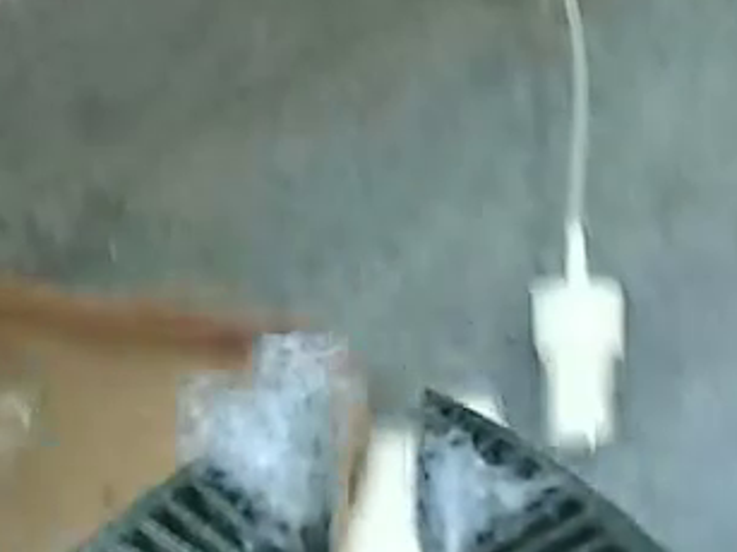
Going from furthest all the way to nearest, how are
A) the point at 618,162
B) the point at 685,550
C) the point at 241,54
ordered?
1. the point at 241,54
2. the point at 618,162
3. the point at 685,550

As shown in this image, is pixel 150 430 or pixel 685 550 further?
pixel 150 430

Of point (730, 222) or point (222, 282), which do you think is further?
point (222, 282)

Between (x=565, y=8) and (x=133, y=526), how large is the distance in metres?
0.239

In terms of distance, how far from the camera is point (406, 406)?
0.294 m

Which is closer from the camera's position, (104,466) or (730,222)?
(730,222)

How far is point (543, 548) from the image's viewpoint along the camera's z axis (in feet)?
0.340

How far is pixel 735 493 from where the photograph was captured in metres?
0.266

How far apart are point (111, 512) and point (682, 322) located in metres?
0.167

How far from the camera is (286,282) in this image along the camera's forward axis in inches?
12.33

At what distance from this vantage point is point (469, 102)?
310mm

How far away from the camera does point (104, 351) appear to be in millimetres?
322

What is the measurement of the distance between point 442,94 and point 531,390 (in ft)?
0.293

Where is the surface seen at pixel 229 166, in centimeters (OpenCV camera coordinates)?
(-4.2, -3.3, 32.8)

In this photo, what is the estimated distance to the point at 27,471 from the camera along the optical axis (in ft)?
1.055

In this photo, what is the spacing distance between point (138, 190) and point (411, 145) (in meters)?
0.088

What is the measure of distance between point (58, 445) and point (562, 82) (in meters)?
0.180

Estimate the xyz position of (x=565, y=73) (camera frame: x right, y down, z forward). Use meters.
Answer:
(0.055, -0.057, 0.303)

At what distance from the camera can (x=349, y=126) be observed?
0.319 metres

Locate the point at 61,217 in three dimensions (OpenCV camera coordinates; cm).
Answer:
(-9.7, -1.9, 34.1)

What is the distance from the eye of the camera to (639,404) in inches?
10.91

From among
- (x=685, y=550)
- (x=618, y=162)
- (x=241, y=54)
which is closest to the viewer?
(x=685, y=550)

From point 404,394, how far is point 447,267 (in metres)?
0.037
